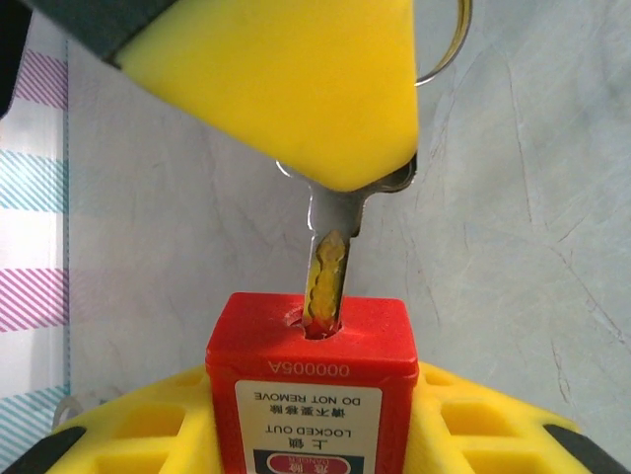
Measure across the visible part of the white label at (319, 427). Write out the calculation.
True span ≈ 2.6 cm
Opposite edges: (241, 427), (378, 427)
Span in the image = 378 - 241 = 137 px
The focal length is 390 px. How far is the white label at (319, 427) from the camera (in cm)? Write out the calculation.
Depth = focal length · true span / span in the image = 390 · 2.6 / 137 = 7.4 cm
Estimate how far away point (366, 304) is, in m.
0.080
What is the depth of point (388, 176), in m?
0.063
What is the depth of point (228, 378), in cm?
6.9
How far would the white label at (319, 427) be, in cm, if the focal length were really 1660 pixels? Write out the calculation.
Depth = focal length · true span / span in the image = 1660 · 2.6 / 137 = 31.5 cm
